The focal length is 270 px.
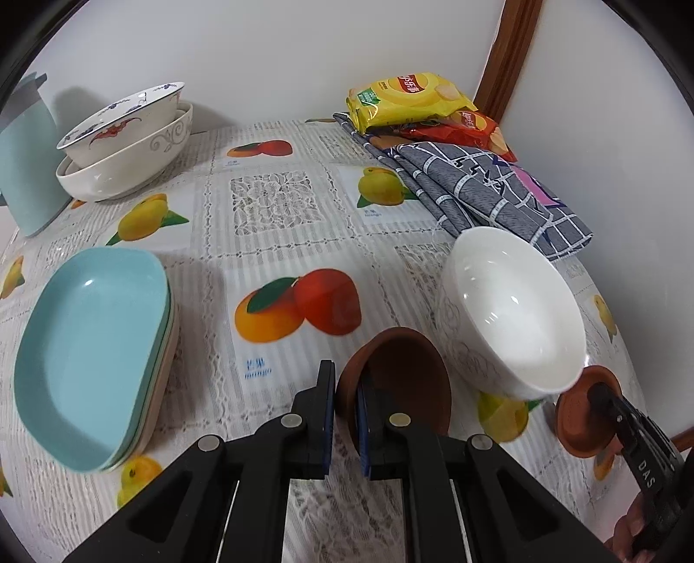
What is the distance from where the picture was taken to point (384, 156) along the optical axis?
0.304m

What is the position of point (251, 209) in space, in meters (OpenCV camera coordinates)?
(-0.081, -0.082, 0.220)

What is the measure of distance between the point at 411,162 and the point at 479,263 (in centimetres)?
15.2

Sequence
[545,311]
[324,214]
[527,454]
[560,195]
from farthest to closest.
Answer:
[560,195], [324,214], [545,311], [527,454]

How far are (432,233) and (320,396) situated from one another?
20.4 cm

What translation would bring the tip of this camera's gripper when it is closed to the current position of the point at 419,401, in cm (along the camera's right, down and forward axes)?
(3.8, 1.4, -1.0)

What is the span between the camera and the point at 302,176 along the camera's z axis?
257mm

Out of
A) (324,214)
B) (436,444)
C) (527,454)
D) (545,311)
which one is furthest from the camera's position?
(324,214)

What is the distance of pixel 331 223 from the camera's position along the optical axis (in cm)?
22.4

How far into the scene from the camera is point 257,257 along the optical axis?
7.57 inches

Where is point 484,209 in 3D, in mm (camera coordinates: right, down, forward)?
(125, -81, 202)

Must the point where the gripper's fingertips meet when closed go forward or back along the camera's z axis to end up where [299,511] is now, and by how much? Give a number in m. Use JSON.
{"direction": "back", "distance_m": 0.022}

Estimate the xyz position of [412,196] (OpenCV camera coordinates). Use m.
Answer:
(0.078, -0.117, 0.273)

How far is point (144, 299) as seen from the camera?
13.6cm

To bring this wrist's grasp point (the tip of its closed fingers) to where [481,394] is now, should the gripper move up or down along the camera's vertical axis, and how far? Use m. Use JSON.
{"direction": "down", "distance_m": 0.030}

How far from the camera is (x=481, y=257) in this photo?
6.75 inches

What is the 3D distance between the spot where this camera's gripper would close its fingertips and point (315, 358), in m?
0.032

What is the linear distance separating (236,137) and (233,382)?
337mm

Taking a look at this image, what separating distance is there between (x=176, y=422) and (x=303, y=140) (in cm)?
35.2

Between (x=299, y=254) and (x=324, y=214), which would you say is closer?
(x=299, y=254)

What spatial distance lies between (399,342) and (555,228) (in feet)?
1.046

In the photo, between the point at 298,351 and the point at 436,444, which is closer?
the point at 436,444

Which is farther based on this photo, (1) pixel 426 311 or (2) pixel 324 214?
(2) pixel 324 214

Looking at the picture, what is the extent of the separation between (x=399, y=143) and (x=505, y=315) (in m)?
0.279

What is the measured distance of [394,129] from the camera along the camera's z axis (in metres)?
0.338

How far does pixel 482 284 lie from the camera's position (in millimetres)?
183

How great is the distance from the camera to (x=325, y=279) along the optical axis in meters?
0.190
